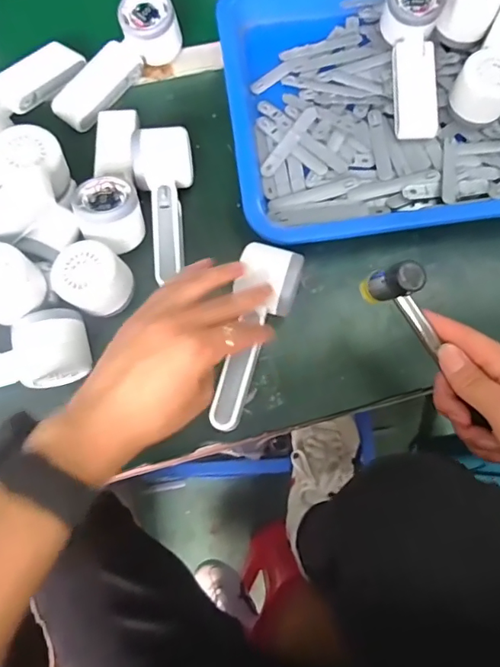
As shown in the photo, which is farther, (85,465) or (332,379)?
(332,379)

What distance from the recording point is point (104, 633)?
56.6cm

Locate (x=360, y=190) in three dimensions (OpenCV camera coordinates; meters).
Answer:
(0.113, -0.145, 0.487)

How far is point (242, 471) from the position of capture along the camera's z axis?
30.72 inches

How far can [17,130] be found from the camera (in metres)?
0.439

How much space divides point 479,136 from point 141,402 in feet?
1.471

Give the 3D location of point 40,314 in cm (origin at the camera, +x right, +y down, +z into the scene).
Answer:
(-18.1, -1.7, 42.7)

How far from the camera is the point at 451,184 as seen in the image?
1.578 ft

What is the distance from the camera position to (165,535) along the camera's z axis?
3.774 feet

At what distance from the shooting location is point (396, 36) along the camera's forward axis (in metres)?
0.509

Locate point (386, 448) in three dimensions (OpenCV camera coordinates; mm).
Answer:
(248, 208, 893)

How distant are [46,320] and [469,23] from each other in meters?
0.532

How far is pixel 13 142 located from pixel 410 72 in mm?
398

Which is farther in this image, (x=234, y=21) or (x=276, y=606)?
(x=276, y=606)

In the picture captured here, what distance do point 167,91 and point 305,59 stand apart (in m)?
0.163

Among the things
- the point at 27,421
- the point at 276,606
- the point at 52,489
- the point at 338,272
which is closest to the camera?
the point at 52,489

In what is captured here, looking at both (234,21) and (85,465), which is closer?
(85,465)

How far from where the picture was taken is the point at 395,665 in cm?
35.7

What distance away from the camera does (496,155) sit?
50.1cm

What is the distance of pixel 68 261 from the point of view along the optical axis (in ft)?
1.423

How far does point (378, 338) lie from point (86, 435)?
27.3 centimetres

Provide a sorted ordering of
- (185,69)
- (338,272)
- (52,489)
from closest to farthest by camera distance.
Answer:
(52,489) → (338,272) → (185,69)

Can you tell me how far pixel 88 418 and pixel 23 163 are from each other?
256mm
